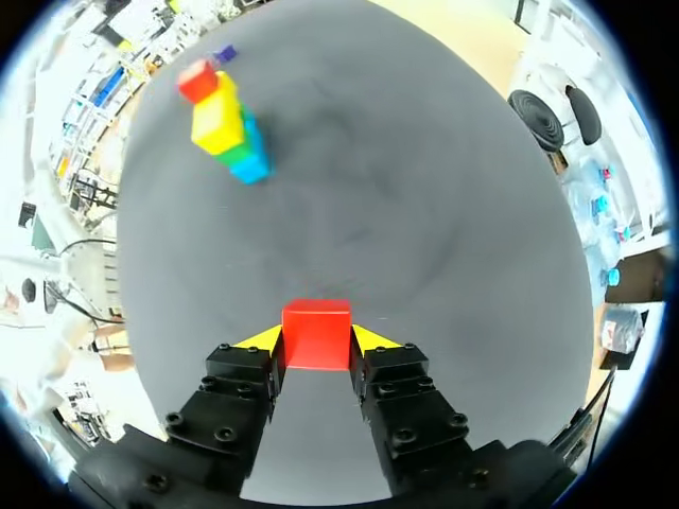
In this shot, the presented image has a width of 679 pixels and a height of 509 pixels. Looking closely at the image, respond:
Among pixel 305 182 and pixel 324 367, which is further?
pixel 305 182

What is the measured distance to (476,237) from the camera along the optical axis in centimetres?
16.6

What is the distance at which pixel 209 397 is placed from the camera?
0.057 meters

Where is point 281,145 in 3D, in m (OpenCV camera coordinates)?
(-0.047, -0.111, 0.226)

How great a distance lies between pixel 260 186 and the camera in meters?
0.224

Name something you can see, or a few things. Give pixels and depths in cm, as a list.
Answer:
- red cube (316, 334): 10.1 cm

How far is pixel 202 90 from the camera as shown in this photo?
0.139 meters

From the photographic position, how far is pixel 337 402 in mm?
174

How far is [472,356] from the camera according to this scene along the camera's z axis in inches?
5.94

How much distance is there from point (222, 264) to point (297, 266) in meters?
0.088

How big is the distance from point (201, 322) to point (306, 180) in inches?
7.80

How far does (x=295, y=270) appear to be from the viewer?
20.2cm

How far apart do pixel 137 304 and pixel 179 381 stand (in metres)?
0.144

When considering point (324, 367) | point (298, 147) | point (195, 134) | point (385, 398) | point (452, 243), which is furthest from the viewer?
point (298, 147)

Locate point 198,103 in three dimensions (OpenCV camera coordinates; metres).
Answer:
(-0.116, -0.133, 0.151)

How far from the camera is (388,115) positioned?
0.657ft

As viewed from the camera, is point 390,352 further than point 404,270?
No

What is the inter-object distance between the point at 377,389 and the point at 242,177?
21.9 cm
